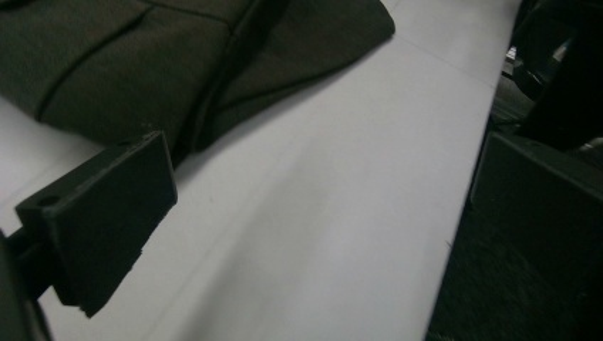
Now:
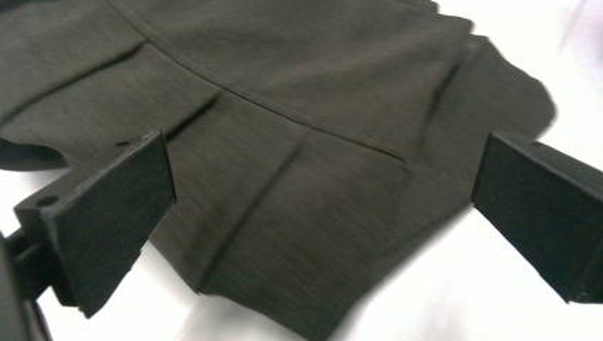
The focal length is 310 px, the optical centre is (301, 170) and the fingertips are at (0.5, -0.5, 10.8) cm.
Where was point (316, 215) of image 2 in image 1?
[148, 58]
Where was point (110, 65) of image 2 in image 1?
out of view
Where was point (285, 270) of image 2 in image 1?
[117, 100]
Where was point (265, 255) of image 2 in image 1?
[100, 90]
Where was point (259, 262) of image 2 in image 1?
[94, 95]
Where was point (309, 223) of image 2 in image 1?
[140, 64]
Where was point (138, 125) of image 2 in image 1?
out of view
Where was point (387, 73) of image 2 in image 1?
out of view
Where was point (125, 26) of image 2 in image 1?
out of view
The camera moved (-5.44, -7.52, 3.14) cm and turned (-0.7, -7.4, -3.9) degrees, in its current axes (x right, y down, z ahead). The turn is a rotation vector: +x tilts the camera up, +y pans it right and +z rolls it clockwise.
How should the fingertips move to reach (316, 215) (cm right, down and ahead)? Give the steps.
Match in image 1: (148, 58)
Lens distortion: small
With the camera's turn undone = (148, 58) rotated by (0.7, 7.4, 3.9) degrees = (202, 51)
Parallax in y = 51 − 215 = -164 px
Pixels from centre = 51 − 170 = -119 px
Depth = (focal length × move down − pixels from centre × move ahead) ÷ parallax = (310 × (-7.52) − (-119) × 3.14) ÷ (-164) = (-2331.2 − (-373.66)) ÷ (-164) = -1957.54 ÷ (-164) = 11.9 cm
Right of the camera = (x − centre x) × depth ÷ focal length = (316 − 301) × 11.9 ÷ 310 = 0.6 cm
Down from the camera = (y − centre y) × depth ÷ focal length = (215 − 170) × 11.9 ÷ 310 = 1.7 cm
From the fingertips = (right, down, depth) − fingertips = (0.6, 1.7, 11.9) − (0.5, -0.5, 10.8) = (0.1, 2.2, 1.1) cm
Between the fingers? no
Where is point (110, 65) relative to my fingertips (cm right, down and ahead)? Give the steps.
Match in image 1: out of view, so can't triangulate
Depth ≈ 15.3 cm
Right of the camera = (x − centre x) × depth ÷ focal length = (110 − 301) × 15.3 ÷ 310 = -9.4 cm
Down from the camera = (y − centre y) × depth ÷ focal length = (65 − 170) × 15.3 ÷ 310 = -5.2 cm
From the fingertips = (right, down, depth) − fingertips = (-9.4, -5.2, 15.3) − (0.5, -0.5, 10.8) = (-9.9, -4.7, 4.5) cm
Between the fingers? no
